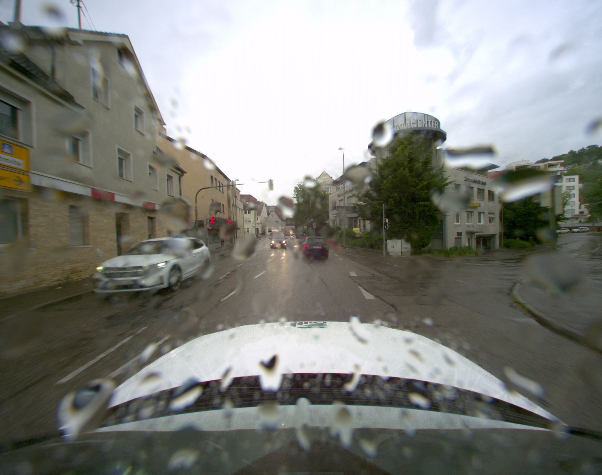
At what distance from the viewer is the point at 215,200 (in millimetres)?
26248

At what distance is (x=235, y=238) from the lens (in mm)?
36458

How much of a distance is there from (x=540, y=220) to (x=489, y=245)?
806 centimetres

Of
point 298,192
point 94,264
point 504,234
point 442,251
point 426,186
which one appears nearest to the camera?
point 94,264

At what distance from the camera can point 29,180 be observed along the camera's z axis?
20.3 feet

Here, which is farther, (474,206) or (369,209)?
(474,206)

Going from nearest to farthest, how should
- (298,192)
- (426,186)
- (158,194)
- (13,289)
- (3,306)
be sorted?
(3,306)
(13,289)
(158,194)
(426,186)
(298,192)

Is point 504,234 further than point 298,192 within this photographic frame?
No

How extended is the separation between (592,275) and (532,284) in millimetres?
5459

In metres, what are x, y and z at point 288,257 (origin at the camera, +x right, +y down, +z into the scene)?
(-1.12, 1.41, 14.87)

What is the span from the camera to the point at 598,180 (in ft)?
30.5

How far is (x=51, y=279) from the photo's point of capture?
7.32 metres

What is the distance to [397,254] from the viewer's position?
792 inches

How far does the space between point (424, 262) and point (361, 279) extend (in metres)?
9.86

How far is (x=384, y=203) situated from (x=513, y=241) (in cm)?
2991

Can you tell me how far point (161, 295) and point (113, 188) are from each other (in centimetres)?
684

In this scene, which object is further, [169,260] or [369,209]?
[369,209]

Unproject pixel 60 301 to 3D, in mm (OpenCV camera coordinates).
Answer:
(-6209, 1636, 5711)

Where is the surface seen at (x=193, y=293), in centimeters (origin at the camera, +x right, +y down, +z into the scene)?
(-311, 156, 625)

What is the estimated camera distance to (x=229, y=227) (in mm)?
27959

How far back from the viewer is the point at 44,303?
5.38 m

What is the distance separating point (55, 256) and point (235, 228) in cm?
2438

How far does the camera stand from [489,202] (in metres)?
31.7
